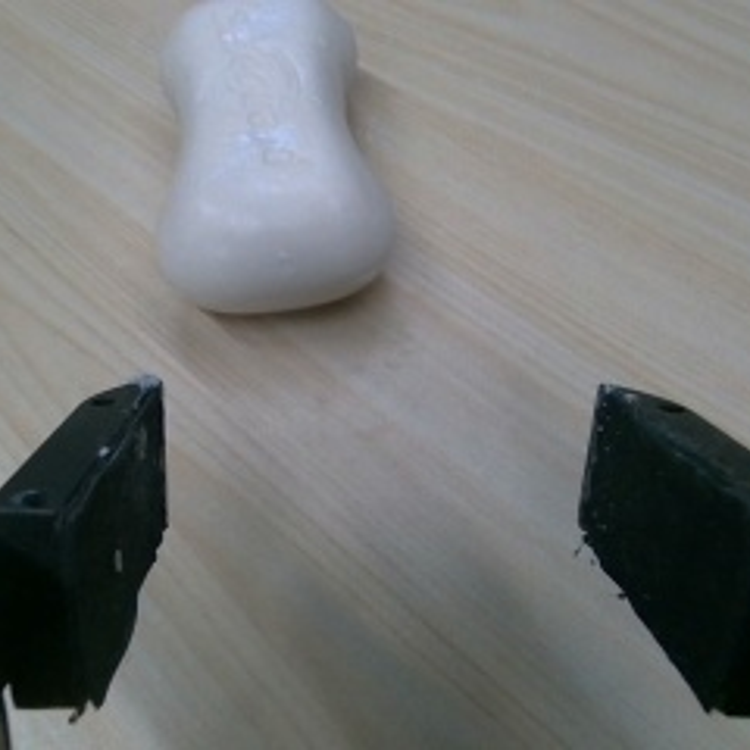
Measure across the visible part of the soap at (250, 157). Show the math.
Physical span ≈ 4.0 cm
Edges: (179, 157), (364, 157)
Span in the image = 364 - 179 = 185 px
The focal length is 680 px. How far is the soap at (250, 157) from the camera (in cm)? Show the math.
Distance from the camera = focal length · physical span / span in the image = 680 · 4.0 / 185 = 14.7 cm
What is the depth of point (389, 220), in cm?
14.4
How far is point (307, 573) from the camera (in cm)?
13.0
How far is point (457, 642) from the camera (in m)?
0.122
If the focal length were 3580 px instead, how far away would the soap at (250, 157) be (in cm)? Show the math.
Distance from the camera = focal length · physical span / span in the image = 3580 · 4.0 / 185 = 77.4 cm
